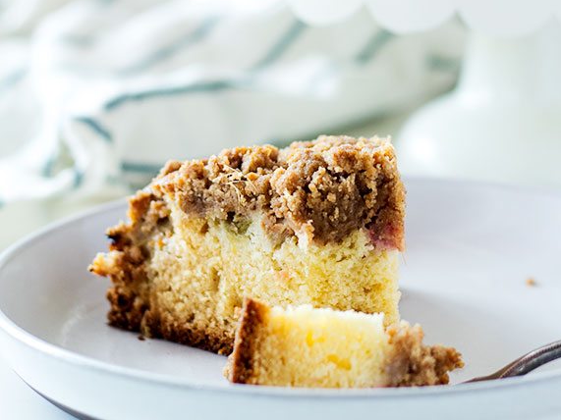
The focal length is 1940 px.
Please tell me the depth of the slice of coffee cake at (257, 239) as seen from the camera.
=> 0.583 meters.
